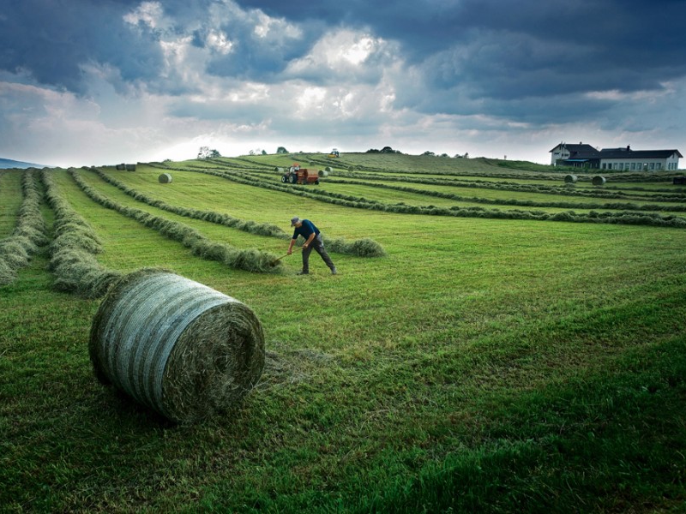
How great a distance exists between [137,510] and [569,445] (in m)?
4.51

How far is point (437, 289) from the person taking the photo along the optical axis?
12603 millimetres

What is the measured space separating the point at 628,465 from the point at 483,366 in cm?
302

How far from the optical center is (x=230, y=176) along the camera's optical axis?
60.8 m

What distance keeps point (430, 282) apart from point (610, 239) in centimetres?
1128

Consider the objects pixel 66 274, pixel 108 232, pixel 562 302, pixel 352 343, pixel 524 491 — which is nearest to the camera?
pixel 524 491

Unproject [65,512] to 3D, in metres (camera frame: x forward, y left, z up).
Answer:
(4.78, 2.72, -2.51)

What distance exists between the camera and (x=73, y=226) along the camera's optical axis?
21.5m

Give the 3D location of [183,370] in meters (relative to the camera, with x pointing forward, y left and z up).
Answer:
(6.28, 2.05, -1.45)

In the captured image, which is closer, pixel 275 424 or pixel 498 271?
pixel 275 424

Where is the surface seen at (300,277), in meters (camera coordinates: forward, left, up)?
(14.58, 1.26, -0.59)

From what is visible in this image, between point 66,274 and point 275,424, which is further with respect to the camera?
point 66,274

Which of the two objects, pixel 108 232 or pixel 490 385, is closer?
pixel 490 385

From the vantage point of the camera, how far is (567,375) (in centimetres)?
741

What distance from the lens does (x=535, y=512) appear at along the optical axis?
4456mm

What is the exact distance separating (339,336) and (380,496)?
4686 mm

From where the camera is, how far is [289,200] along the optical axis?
139 feet

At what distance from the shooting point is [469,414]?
21.0 ft

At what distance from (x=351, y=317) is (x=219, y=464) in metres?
5.28

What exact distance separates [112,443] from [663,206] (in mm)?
34720

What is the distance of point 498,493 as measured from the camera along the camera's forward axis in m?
4.72

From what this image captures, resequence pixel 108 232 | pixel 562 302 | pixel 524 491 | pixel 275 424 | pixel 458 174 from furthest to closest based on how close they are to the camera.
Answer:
pixel 458 174 → pixel 108 232 → pixel 562 302 → pixel 275 424 → pixel 524 491

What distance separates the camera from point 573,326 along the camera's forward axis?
9.47 metres
